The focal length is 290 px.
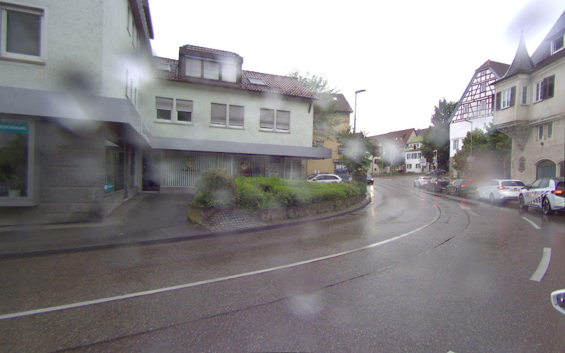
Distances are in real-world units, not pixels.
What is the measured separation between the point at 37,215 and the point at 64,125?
2554mm

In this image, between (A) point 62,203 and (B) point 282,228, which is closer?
(A) point 62,203

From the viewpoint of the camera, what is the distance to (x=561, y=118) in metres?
19.4

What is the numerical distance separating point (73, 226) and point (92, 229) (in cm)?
66

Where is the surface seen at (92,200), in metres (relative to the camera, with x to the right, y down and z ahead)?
(-5.73, 0.63, 8.63)

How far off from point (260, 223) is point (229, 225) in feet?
3.83

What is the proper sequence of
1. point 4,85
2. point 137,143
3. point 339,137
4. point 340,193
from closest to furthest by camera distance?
point 4,85, point 340,193, point 137,143, point 339,137

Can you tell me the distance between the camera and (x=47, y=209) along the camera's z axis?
8.27 metres

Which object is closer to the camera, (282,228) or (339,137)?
(282,228)

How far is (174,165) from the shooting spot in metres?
18.0

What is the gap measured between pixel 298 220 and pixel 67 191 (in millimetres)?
7259

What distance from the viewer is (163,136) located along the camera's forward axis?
55.3 ft

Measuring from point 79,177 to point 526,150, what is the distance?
28.9 metres

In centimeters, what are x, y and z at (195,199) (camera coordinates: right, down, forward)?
(-298, 68, 966)

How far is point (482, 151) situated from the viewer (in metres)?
34.6

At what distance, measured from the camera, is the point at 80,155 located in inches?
335

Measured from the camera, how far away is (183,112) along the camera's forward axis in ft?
71.4

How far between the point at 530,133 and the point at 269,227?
2369 centimetres

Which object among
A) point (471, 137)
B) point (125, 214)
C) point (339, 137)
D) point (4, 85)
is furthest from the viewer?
point (471, 137)

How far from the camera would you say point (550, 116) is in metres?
20.2

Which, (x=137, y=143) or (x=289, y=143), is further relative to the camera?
(x=289, y=143)

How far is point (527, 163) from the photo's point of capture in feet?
74.2

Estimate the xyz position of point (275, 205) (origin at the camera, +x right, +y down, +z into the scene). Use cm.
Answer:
(-32, 96, 1073)
